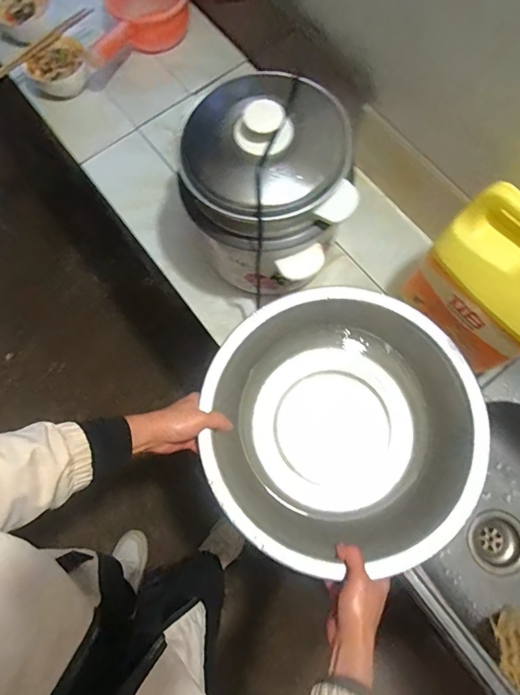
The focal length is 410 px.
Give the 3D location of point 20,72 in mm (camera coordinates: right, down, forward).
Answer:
(-475, -544, 821)

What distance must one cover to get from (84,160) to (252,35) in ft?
1.63

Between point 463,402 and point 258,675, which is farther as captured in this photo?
point 258,675

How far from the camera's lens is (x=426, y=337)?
617 millimetres

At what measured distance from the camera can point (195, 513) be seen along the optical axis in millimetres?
1260

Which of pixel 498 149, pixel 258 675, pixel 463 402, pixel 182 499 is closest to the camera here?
pixel 463 402

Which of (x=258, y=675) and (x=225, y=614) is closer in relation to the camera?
(x=258, y=675)

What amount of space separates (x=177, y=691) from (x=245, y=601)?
0.93 metres

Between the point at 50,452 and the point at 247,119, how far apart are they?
1.429 feet

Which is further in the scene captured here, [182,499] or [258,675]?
[182,499]

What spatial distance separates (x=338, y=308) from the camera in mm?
644

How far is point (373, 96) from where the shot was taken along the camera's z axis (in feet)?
2.25

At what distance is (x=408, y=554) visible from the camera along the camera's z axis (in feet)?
1.72

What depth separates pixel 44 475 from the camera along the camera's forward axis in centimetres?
41.8

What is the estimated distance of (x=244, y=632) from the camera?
105.0cm

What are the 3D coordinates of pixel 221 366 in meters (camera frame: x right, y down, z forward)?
(-0.056, 0.027, 0.607)

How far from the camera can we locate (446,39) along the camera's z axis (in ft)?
2.09

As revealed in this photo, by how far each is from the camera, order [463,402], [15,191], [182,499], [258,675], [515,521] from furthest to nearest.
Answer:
1. [15,191]
2. [182,499]
3. [258,675]
4. [515,521]
5. [463,402]

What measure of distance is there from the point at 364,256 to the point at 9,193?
125.3cm

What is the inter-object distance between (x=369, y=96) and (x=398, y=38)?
84 mm

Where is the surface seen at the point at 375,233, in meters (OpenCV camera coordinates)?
(0.222, -0.217, 0.792)

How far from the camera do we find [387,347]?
650mm

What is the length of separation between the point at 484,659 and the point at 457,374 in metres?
0.41
